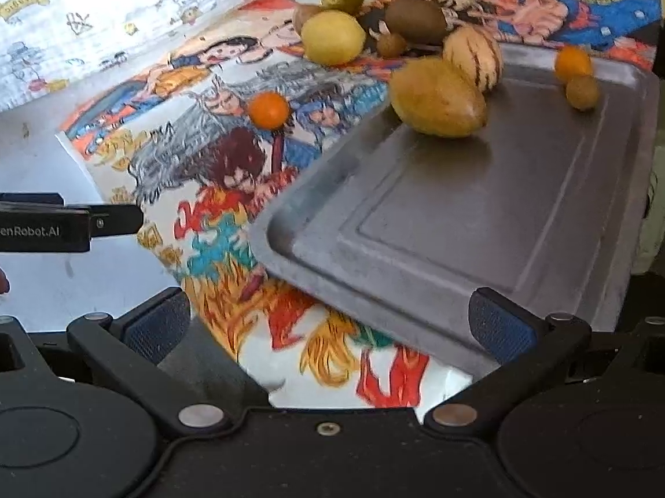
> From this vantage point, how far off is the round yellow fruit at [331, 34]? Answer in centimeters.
39.2 cm.
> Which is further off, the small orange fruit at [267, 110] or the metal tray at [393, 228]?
The small orange fruit.
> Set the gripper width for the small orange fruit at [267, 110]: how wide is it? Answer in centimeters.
3.4 cm.
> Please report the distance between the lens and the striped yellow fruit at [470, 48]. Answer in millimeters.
310 mm.
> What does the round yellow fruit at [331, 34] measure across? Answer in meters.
0.062 m.
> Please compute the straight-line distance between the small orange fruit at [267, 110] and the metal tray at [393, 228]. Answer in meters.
0.153 m.
